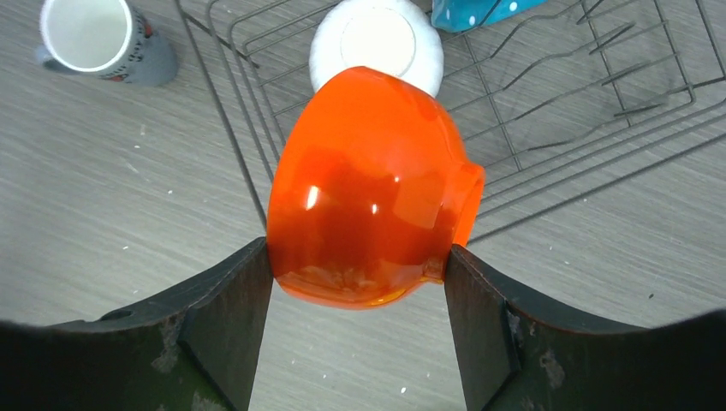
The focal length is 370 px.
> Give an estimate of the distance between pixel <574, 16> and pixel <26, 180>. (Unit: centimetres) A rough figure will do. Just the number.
56
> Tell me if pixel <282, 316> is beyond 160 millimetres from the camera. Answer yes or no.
Yes.
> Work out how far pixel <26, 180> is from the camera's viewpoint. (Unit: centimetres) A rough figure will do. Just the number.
37
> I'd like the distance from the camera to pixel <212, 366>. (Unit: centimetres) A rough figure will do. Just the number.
9
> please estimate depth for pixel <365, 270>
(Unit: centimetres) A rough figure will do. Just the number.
13
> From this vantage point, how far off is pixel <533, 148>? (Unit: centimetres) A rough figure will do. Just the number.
36
